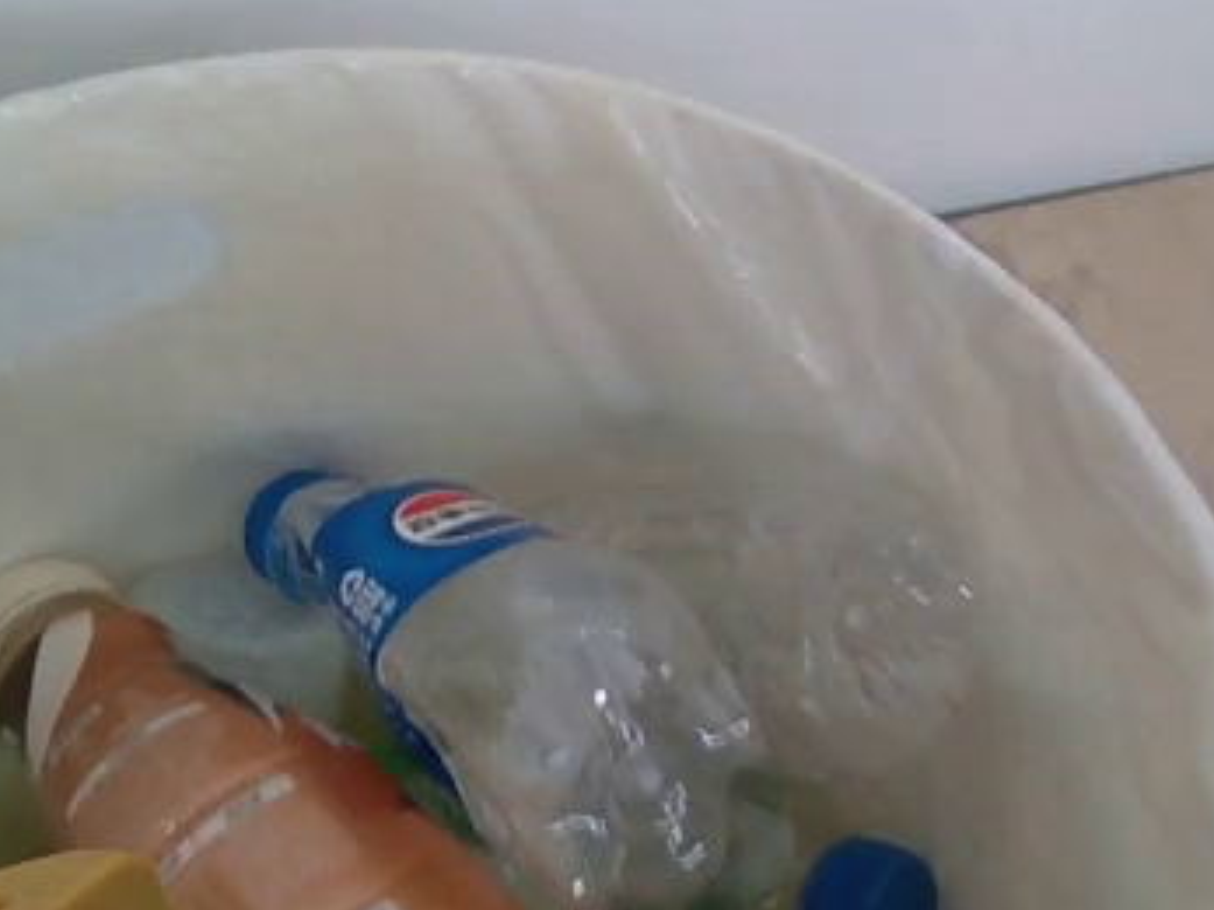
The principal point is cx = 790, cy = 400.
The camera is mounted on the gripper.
### position of the blue-capped bottle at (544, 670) wrt camera, x right, y down, z forward, units centimeters?
(-4.1, 4.5, 22.8)

